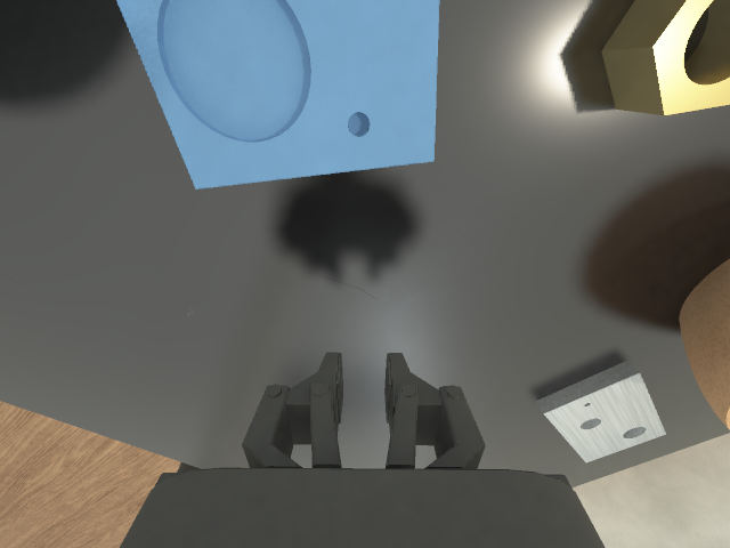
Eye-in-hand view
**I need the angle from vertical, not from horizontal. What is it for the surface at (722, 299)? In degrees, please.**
29

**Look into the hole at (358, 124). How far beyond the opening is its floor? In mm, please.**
4

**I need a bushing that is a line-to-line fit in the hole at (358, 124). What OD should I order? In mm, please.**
7

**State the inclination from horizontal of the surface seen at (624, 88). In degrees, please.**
90

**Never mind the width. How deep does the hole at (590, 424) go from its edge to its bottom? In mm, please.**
5

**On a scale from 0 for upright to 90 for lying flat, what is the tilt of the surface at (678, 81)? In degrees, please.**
90

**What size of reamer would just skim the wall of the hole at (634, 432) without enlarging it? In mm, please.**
17

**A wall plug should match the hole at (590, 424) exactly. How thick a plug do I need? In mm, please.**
15

